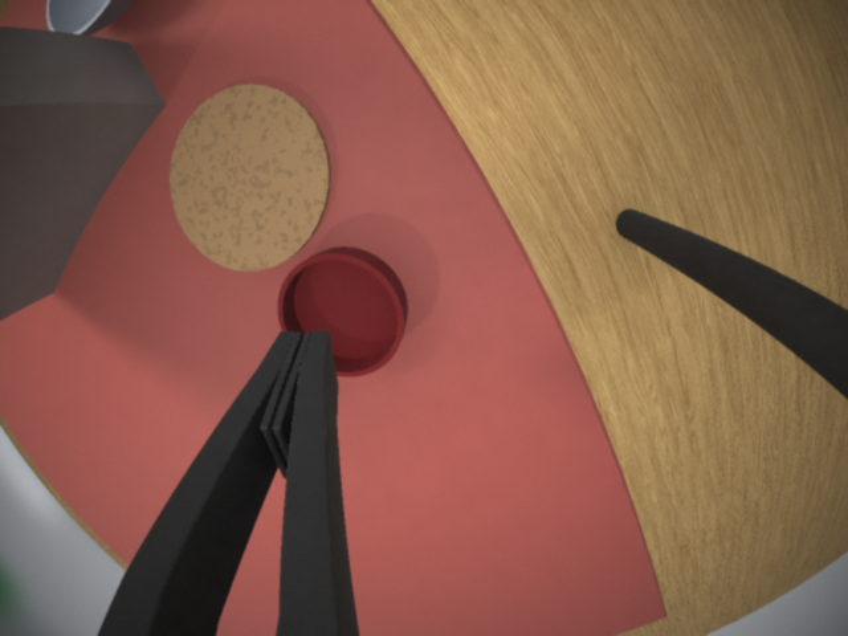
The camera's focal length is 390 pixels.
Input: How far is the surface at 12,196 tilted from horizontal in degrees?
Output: 90
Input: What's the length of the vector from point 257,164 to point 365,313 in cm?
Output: 8.3
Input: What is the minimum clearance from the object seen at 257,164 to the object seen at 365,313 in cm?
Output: 0.6
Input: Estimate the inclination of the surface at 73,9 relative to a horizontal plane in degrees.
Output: 57
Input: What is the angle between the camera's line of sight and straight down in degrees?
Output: 24
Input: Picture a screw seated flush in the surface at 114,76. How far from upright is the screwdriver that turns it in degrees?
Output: 90
